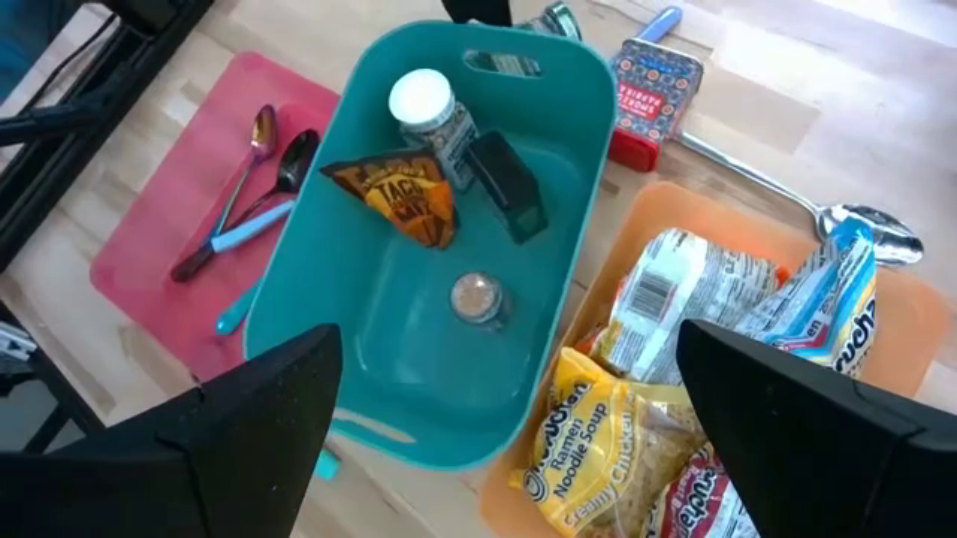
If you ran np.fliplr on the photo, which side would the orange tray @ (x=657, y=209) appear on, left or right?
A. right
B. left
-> B
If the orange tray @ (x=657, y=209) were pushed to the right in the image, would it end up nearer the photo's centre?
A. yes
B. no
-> B
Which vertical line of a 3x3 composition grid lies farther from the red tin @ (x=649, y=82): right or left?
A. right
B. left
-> B
